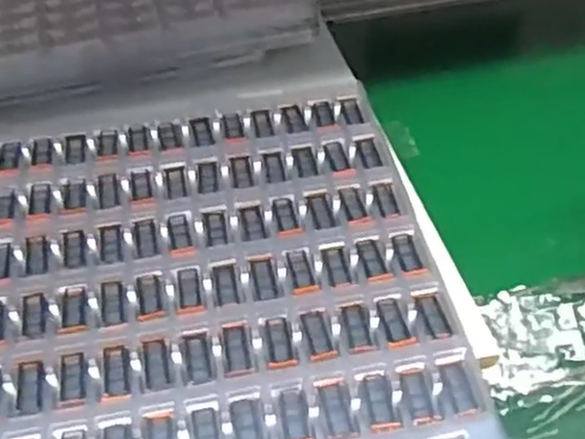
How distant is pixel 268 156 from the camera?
1.948 ft

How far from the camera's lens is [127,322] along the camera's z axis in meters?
0.483

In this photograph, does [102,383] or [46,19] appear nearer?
[102,383]

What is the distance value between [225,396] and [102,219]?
0.189 meters

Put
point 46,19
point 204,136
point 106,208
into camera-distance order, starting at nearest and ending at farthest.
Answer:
point 106,208 < point 204,136 < point 46,19

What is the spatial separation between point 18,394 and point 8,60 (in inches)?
13.36

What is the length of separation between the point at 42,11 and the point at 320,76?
0.916 ft

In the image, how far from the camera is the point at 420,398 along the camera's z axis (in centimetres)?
44.5

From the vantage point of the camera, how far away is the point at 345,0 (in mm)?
862

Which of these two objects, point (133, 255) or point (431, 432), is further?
point (133, 255)

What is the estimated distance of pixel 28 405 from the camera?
0.444m

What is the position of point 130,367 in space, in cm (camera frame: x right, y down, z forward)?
(-10.8, 9.9, 46.0)

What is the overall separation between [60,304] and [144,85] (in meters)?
0.263

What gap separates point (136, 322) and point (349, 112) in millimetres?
277

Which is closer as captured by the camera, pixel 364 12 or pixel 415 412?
pixel 415 412

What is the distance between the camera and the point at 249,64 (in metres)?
0.703

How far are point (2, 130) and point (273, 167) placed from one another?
25.0 cm

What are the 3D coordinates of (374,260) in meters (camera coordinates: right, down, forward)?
(0.062, 0.031, 0.518)

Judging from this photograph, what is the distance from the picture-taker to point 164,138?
0.610m

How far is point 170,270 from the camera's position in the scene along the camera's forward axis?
516mm

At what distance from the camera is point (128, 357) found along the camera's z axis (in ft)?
1.524

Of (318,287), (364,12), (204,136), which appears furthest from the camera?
(364,12)

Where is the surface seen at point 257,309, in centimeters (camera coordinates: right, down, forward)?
(-2.5, 6.4, 49.0)
